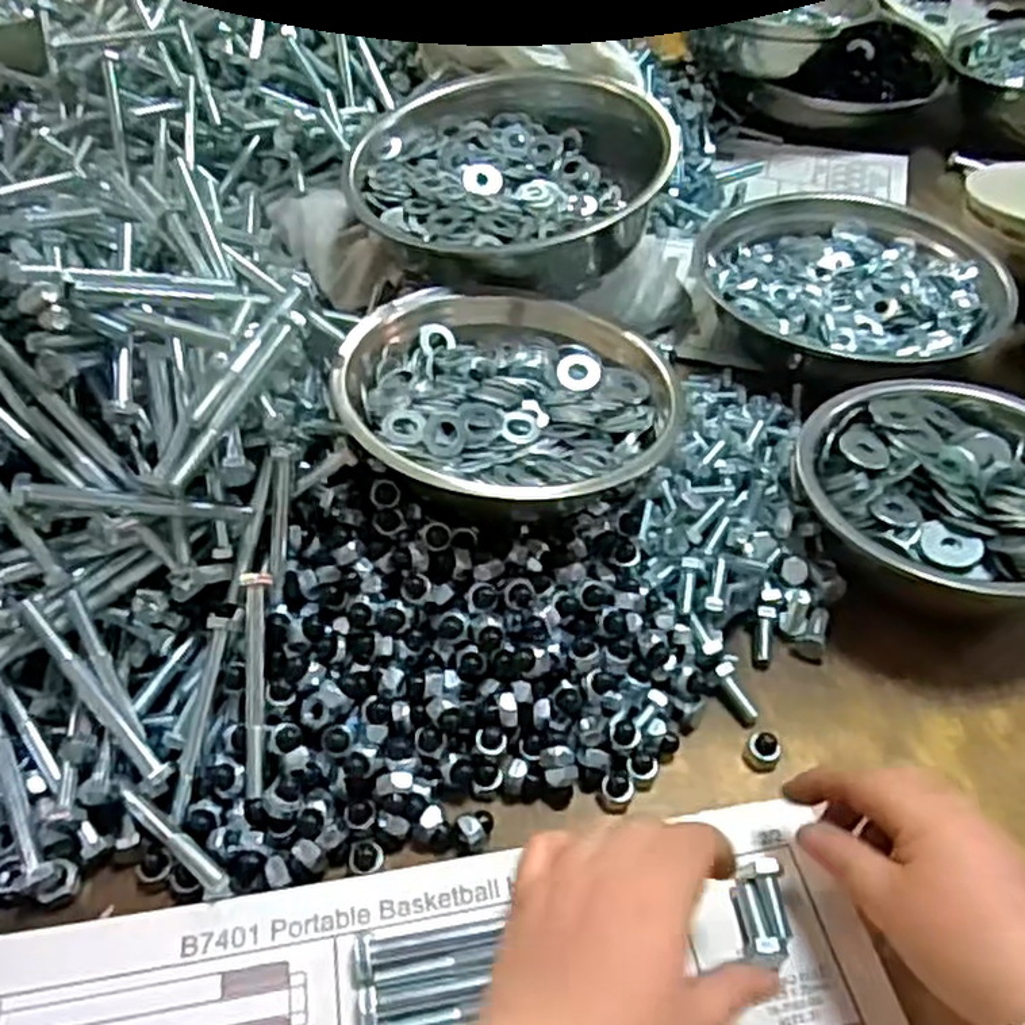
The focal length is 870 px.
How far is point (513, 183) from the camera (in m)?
0.565
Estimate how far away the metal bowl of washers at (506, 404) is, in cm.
48.1
